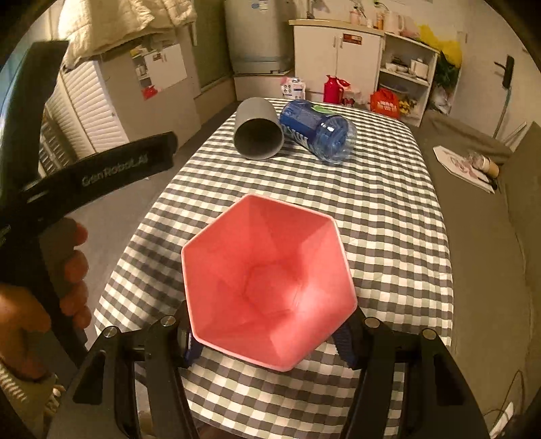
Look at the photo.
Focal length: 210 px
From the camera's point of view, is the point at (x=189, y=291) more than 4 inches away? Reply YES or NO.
NO

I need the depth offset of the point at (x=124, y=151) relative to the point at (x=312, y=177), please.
about -7.5 inches

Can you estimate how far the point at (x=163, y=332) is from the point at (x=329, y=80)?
about 61.7 inches

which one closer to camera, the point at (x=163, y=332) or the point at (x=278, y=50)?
the point at (x=163, y=332)

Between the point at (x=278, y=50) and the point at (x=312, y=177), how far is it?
about 65.2 inches

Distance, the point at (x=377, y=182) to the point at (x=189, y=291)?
about 10.6 inches

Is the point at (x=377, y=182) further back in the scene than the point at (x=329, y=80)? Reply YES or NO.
NO

